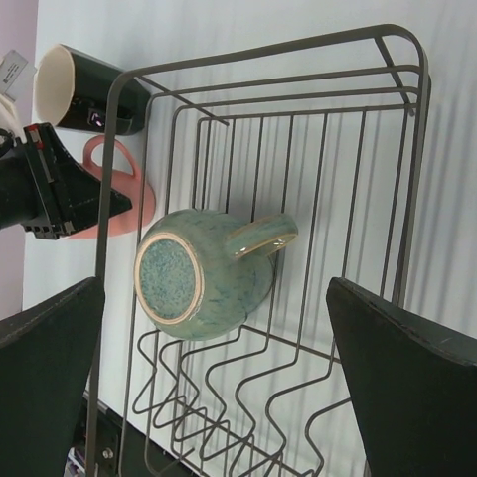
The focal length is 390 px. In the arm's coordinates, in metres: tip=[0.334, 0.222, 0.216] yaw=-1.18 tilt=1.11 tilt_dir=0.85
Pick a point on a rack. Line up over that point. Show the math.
Rack: at (318, 144)
Going straight down, the gripper lands at: (386, 270)
Gap right in the picture ≈ -0.050 m
Gap up in the picture ≈ 0.105 m
Picture right, in the arm's axes = (cos(yaw), sin(yaw)) = (cos(-1.18), sin(-1.18)) = (0.381, -0.925)
Picture up, in the arm's axes = (-sin(yaw), cos(yaw)) = (0.925, 0.381)
Move = gap right × picture right + gap up × picture up = -0.050 × (0.381, -0.925) + 0.105 × (0.925, 0.381) = (0.078, 0.086) m
Goal = tip + move = (0.334, 0.222) + (0.078, 0.086) = (0.412, 0.308) m
Distance to move = √(0.078² + 0.086²) = 0.116 m
Lined up before the move (within 0.02 m)? 0.116 ≥ 0.02, so no
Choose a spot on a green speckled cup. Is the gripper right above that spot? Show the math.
Green speckled cup: at (204, 265)
Going straight down, the gripper lands at: (386, 270)
Gap right in the picture ≈ -0.090 m
Gap up in the picture ≈ 0.006 m
Picture right, in the arm's axes = (cos(yaw), sin(yaw)) = (cos(-1.18), sin(-1.18)) = (0.381, -0.925)
Picture up, in the arm's axes = (-sin(yaw), cos(yaw)) = (0.925, 0.381)
Move = gap right × picture right + gap up × picture up = -0.090 × (0.381, -0.925) + 0.006 × (0.925, 0.381) = (-0.029, 0.086) m
Goal = tip + move = (0.334, 0.222) + (-0.029, 0.086) = (0.305, 0.308) m
Distance to move = √((-0.029)² + 0.086²) = 0.091 m
Lined up (within 0.02 m)? 0.091 ≥ 0.02, so no
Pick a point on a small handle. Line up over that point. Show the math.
Small handle: at (265, 236)
Going straight down, the gripper lands at: (386, 270)
Gap right in the picture ≈ -0.055 m
Gap up in the picture ≈ 0.026 m
Picture right, in the arm's axes = (cos(yaw), sin(yaw)) = (cos(-1.18), sin(-1.18)) = (0.381, -0.925)
Picture up, in the arm's axes = (-sin(yaw), cos(yaw)) = (0.925, 0.381)
Move = gap right × picture right + gap up × picture up = -0.055 × (0.381, -0.925) + 0.026 × (0.925, 0.381) = (0.003, 0.061) m
Goal = tip + move = (0.334, 0.222) + (0.003, 0.061) = (0.337, 0.283) m
Distance to move = √(0.003² + 0.061²) = 0.061 m
Lined up before the move (within 0.02 m)? 0.061 ≥ 0.02, so no
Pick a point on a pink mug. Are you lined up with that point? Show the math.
Pink mug: at (126, 183)
Going straight down, the gripper lands at: (386, 270)
Gap right in the picture ≈ -0.258 m
Gap up in the picture ≈ 0.094 m
Picture right, in the arm's axes = (cos(yaw), sin(yaw)) = (cos(-1.18), sin(-1.18)) = (0.381, -0.925)
Picture up, in the arm's axes = (-sin(yaw), cos(yaw)) = (0.925, 0.381)
Move = gap right × picture right + gap up × picture up = -0.258 × (0.381, -0.925) + 0.094 × (0.925, 0.381) = (-0.011, 0.274) m
Goal = tip + move = (0.334, 0.222) + (-0.011, 0.274) = (0.323, 0.496) m
Distance to move = √((-0.011)² + 0.274²) = 0.274 m
Lined up (within 0.02 m)? 0.274 ≥ 0.02, so no
